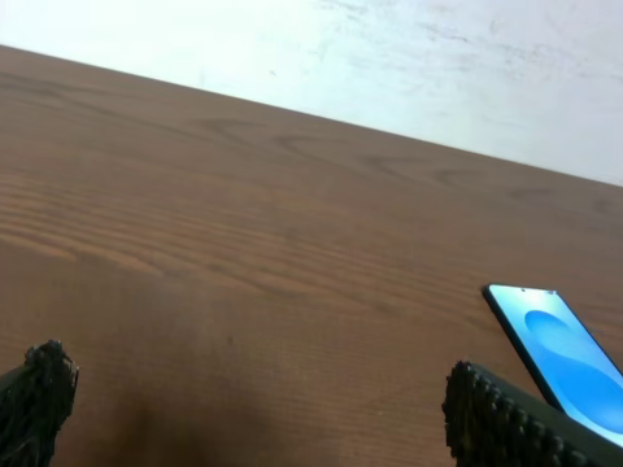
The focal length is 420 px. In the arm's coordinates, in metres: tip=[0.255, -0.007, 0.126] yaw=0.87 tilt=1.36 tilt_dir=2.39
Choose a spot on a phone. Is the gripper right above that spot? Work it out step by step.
Phone: at (586, 388)
Going straight down, the gripper lands: below the image
Gap right in the image ~ 0.268 m
Gap up in the image ~ 0.111 m
Image right, in the arm's axes = (cos(yaw), sin(yaw)) = (cos(0.87), sin(0.87)) = (0.645, 0.764)
Image up, in the arm's axes = (-sin(yaw), cos(yaw)) = (-0.764, 0.645)
Move = gap right * image right + gap up * image up = 0.268 * (0.645, 0.764) + 0.111 * (-0.764, 0.645) = (0.088, 0.276) m
Target = tip + move = (0.255, -0.007) + (0.088, 0.276) = (0.343, 0.269) m
Distance to move = sqrt(0.088**2 + 0.276**2) = 0.290 m
Lined up (within 0.02 m)? 0.290 >= 0.02, so no
